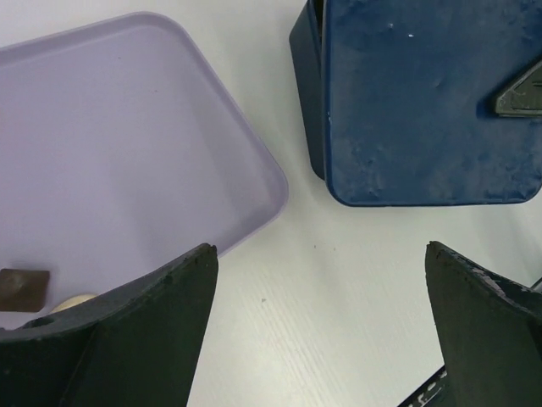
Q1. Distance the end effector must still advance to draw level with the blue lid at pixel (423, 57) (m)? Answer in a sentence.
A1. Along the gripper's pointing direction, the blue lid at pixel (423, 57) lies ahead of the fingertips by 0.178 m.

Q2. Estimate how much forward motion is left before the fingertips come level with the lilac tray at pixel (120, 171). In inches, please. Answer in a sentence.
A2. Along where the gripper points, the separation between its tips and the lilac tray at pixel (120, 171) is 5.1 in.

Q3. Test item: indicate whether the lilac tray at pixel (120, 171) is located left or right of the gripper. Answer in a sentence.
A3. To grasp the lilac tray at pixel (120, 171), the jaws have to slide left.

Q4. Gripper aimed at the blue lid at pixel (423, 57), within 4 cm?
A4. no

